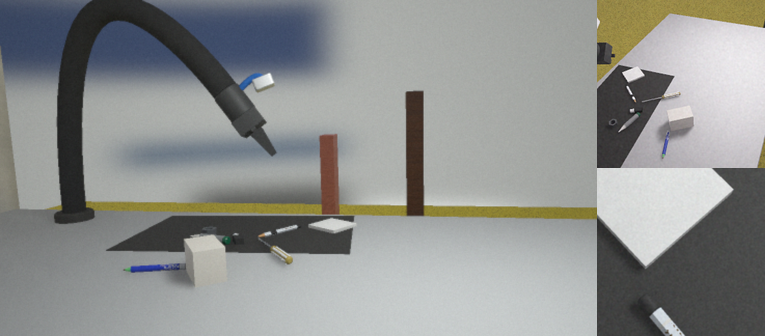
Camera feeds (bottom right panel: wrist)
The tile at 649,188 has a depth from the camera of 31cm.
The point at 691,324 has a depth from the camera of 29cm.
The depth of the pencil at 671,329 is 29cm.
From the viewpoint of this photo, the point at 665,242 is 30cm away.
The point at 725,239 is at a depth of 31cm.
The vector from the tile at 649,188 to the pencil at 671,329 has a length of 8cm.
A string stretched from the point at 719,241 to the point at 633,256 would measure 5cm.
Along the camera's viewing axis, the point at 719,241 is 31cm out.
